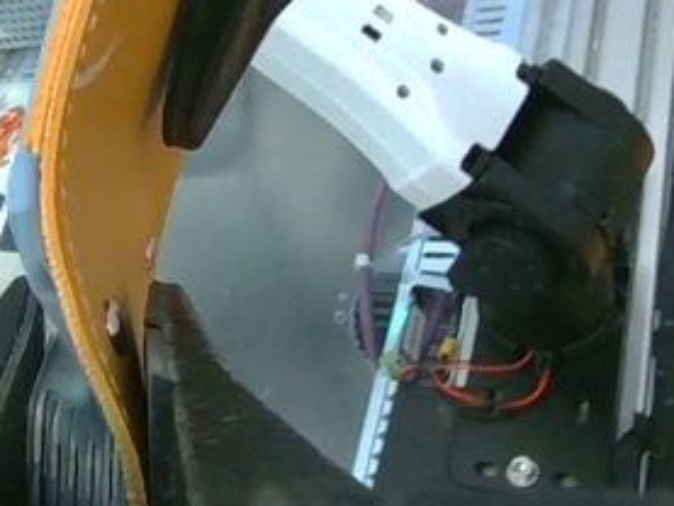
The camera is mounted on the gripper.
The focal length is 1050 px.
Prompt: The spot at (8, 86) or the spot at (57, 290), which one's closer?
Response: The spot at (57, 290).

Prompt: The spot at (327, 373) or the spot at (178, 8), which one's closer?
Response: The spot at (178, 8).

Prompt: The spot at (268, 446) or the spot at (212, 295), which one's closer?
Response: The spot at (268, 446).

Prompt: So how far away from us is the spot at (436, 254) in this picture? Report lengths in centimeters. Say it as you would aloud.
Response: Sixty centimetres.

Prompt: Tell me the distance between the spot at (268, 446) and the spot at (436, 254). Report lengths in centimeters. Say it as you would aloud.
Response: Fifty-two centimetres.

